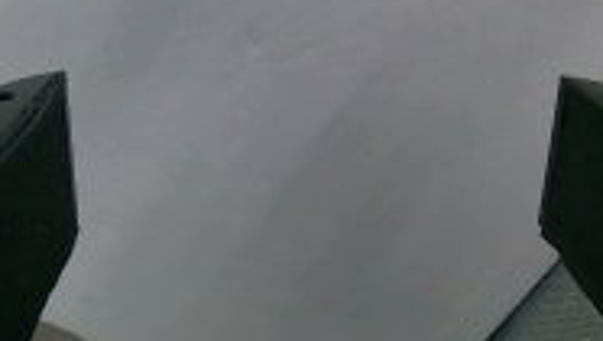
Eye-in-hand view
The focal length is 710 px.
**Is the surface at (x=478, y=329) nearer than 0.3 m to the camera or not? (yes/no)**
yes

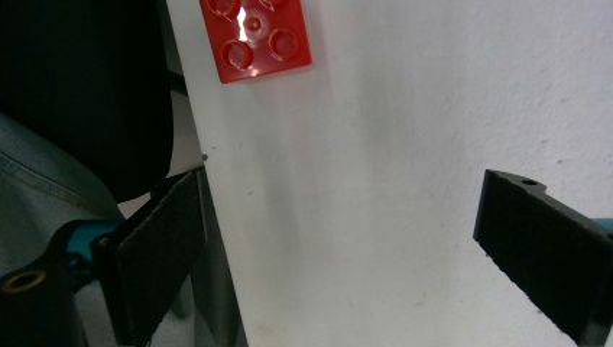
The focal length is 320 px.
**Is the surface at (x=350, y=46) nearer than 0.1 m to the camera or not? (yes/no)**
no

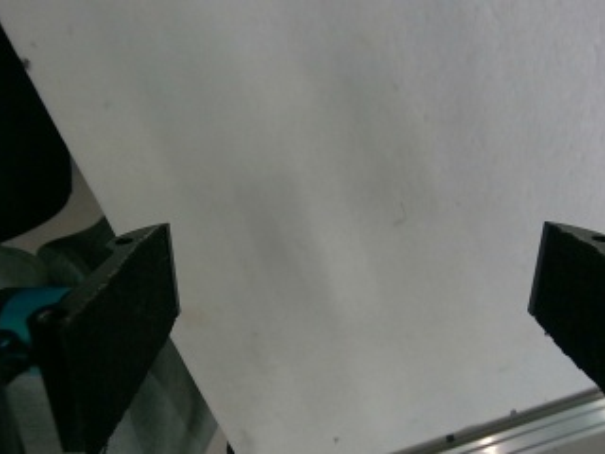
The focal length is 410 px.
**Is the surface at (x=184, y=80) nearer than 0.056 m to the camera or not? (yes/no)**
no

